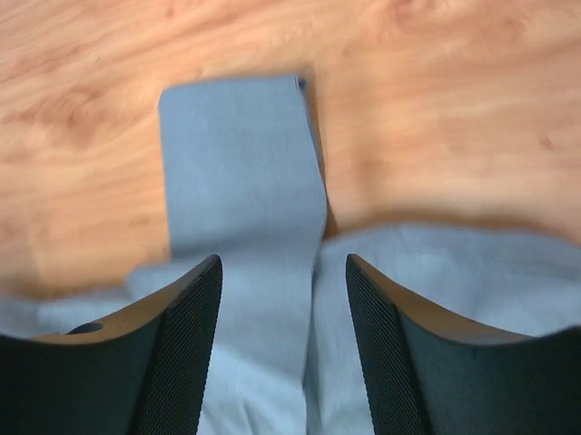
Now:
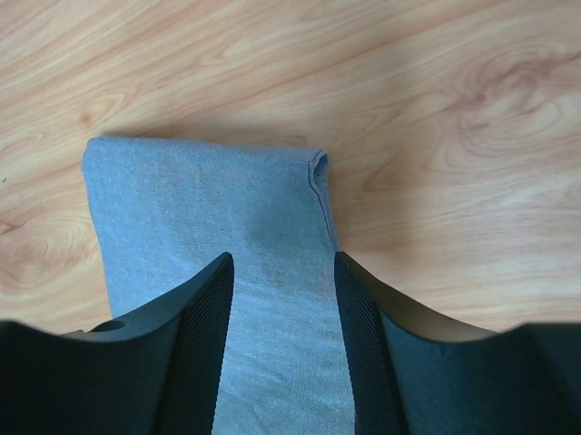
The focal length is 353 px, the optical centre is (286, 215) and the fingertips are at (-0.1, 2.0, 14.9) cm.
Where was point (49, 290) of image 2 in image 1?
[113, 144]
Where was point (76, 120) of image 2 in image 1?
[163, 13]
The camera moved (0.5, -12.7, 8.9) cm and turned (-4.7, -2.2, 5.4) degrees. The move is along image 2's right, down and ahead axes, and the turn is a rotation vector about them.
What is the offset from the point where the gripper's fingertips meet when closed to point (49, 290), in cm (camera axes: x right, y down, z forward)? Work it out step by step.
Same point in image 1: (113, 144)
Lens distortion: small
Corrected for the turn = (113, 144) rotated by (4.7, 2.2, -5.4) degrees = (119, 131)
Disparity in y = 131 - 290 = -159 px
Pixels from centre = 131 - 215 = -84 px
Depth = (focal length × move down - pixels from centre × move ahead) / disparity = (353 × (-12.7) - (-84) × 8.9) / (-159) = (-4483.1 - (-747.6)) / (-159) = -3735.5 / (-159) = 23.5 cm
Right of the camera ≈ -16.0 cm
Down from the camera ≈ 5.0 cm
From the fingertips = (right, down, depth) - fingertips = (-16.0, 5.0, 23.5) - (-0.1, 2.0, 14.9) = (-15.9, 3.0, 8.6) cm
Between the fingers? no
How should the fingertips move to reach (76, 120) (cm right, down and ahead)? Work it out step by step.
Same point in image 1: (163, 13)
Lens distortion: small
Corrected for the turn = (163, 13) rotated by (4.7, 2.2, -5.4) degrees = (152, -12)
Disparity in y = -12 - 120 = -132 px
Pixels from centre = -12 - 215 = -227 px
Depth = (focal length × move down - pixels from centre × move ahead) / disparity = (353 × (-12.7) - (-227) × 8.9) / (-132) = (-4483.1 - (-2020.3)) / (-132) = -2462.8 / (-132) = 18.7 cm
Right of the camera ≈ -11.3 cm
Down from the camera ≈ -5.1 cm
From the fingertips = (right, down, depth) - fingertips = (-11.3, -5.1, 18.7) - (-0.1, 2.0, 14.9) = (-11.2, -7.1, 3.8) cm
Between the fingers? no
